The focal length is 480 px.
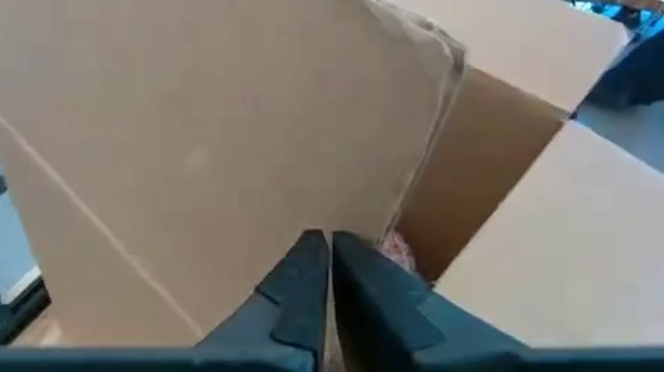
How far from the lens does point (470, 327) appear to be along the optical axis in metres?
0.07

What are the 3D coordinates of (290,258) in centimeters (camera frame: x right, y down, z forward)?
(-0.8, 1.3, 8.7)

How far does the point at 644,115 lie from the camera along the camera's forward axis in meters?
2.31

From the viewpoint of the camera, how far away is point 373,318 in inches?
2.89

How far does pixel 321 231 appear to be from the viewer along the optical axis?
10.6 centimetres

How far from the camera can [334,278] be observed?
9.5cm

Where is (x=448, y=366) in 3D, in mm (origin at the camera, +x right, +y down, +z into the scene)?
(12, 19, 51)

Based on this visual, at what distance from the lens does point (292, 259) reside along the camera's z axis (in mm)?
87

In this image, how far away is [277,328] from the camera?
6.3 cm

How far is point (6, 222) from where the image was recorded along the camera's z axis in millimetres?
1465

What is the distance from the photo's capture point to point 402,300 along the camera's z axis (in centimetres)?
7.3

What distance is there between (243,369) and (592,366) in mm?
25

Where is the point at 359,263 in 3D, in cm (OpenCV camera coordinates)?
(0.5, 1.4, 8.7)
